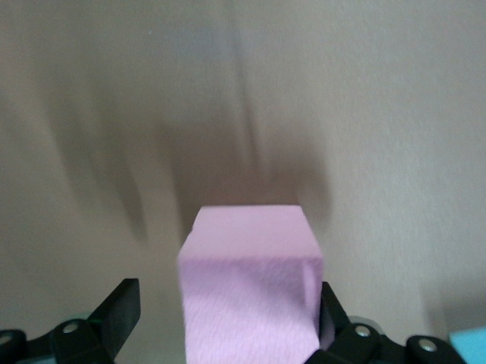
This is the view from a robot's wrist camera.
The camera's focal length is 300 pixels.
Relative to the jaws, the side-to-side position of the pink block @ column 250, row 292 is 0.013 meters right.
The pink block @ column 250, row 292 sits 0.122 meters from the camera.
